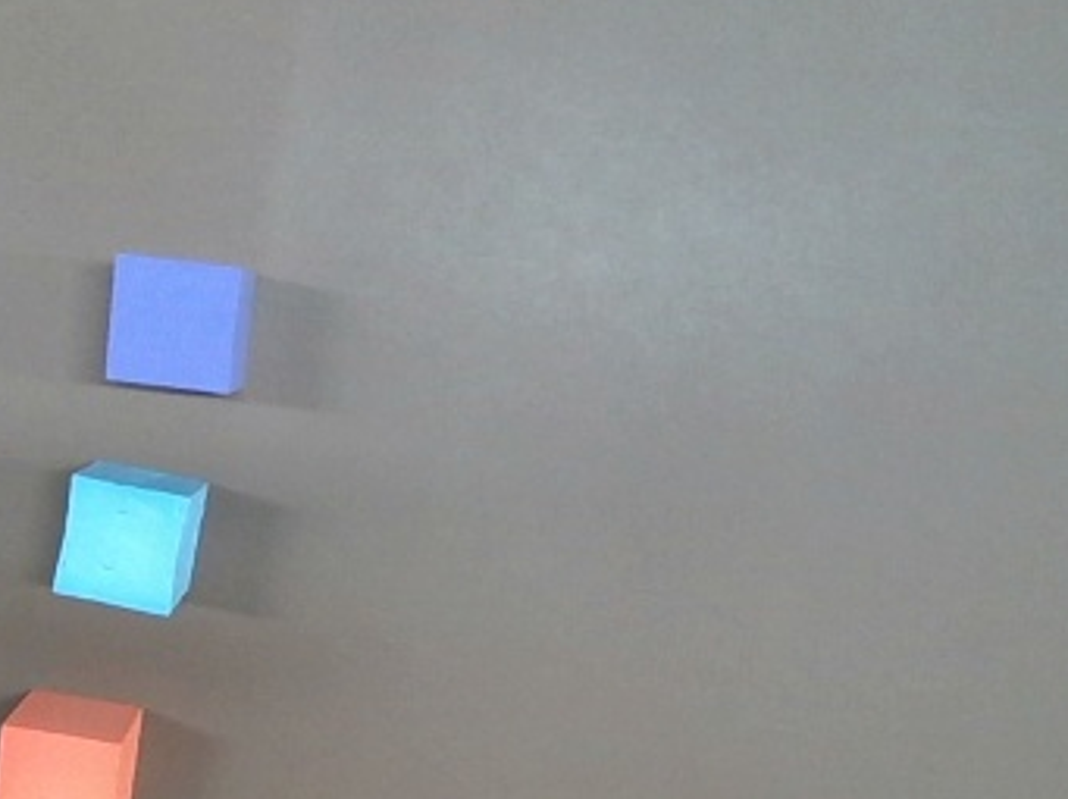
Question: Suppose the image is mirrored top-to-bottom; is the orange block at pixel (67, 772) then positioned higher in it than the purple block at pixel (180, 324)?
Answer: yes

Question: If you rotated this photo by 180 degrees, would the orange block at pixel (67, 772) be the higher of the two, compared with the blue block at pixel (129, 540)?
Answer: yes

